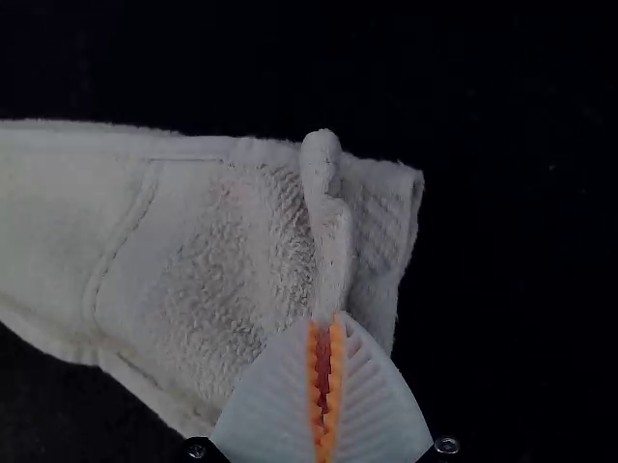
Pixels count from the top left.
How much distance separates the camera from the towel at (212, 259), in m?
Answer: Its depth is about 0.16 m.
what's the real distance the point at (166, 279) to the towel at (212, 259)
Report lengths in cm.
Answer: ~2 cm
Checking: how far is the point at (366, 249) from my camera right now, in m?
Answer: Looks like 0.14 m.
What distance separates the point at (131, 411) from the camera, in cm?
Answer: 19 cm from the camera.
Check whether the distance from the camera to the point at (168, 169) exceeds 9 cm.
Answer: yes
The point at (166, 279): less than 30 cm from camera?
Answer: yes
